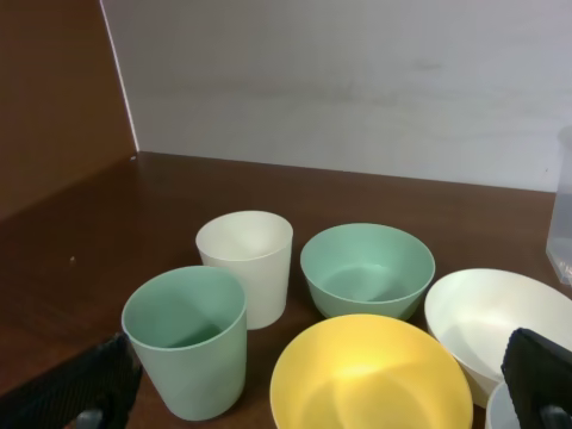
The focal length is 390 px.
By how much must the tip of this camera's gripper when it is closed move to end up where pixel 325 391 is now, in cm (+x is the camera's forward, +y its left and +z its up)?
(17.9, -2.0, -9.2)

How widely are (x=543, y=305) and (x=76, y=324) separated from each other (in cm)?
40.3

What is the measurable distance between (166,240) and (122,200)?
15.0 centimetres

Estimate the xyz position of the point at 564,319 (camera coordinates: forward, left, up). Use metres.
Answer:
(0.279, -0.217, -0.083)

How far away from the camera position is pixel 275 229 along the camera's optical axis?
347 millimetres

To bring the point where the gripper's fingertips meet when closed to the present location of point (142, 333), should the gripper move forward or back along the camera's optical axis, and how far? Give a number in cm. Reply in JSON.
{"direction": "forward", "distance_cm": 16.6}

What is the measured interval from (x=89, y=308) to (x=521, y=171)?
0.57m

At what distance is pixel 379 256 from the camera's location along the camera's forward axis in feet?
1.30

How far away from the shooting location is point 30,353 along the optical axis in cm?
33.8

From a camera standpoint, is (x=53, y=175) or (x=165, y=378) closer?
(x=165, y=378)

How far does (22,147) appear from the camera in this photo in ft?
1.88

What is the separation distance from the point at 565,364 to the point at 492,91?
536 millimetres

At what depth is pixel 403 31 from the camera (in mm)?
518

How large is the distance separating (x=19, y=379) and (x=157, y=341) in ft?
0.41

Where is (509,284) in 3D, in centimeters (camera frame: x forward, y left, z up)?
(31.4, -19.2, -6.0)

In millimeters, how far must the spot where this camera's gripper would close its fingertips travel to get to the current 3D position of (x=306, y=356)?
185

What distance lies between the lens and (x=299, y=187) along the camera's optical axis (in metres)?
0.59

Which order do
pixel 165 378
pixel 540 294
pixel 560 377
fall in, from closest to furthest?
1. pixel 560 377
2. pixel 165 378
3. pixel 540 294

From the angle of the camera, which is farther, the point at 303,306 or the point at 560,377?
the point at 303,306

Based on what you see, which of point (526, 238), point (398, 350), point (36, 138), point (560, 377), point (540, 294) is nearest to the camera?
point (560, 377)

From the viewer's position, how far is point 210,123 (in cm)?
68.9

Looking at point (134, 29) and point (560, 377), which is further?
point (134, 29)

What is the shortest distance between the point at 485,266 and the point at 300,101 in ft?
1.22

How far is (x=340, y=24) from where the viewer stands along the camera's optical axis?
0.54 metres

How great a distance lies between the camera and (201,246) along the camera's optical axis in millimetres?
318

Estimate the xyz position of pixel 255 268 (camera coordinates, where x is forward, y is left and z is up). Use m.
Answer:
(0.297, 0.022, -0.041)

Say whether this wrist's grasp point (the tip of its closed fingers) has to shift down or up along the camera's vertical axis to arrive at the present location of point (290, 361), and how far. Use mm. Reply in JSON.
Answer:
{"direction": "down", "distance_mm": 63}
